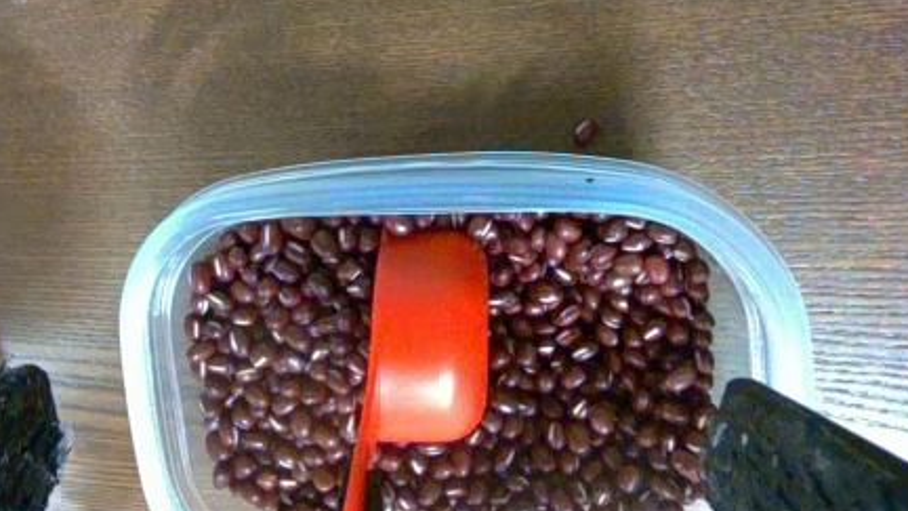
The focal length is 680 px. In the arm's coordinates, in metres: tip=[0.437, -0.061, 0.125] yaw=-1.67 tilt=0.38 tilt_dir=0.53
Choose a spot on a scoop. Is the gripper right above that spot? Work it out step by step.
Scoop: at (431, 282)
Where the gripper would land: (461, 267)
Gap right in the image ≈ -0.006 m
Gap up in the image ≈ -0.003 m
Image right, in the arm's axes = (cos(yaw), sin(yaw)) = (cos(-1.67), sin(-1.67)) = (-0.099, -0.995)
Image up, in the arm's axes = (-sin(yaw), cos(yaw)) = (0.995, -0.099)
Move = gap right × image right + gap up × image up = -0.006 × (-0.099, -0.995) + (-0.003) × (0.995, -0.099) = (-0.002, 0.006) m
Target = tip + move = (0.437, -0.061) + (-0.002, 0.006) = (0.435, -0.055) m
Distance to move = √((-0.002)² + 0.006²) = 0.006 m
Lined up (within 0.02 m)? 0.006 < 0.02, so yes
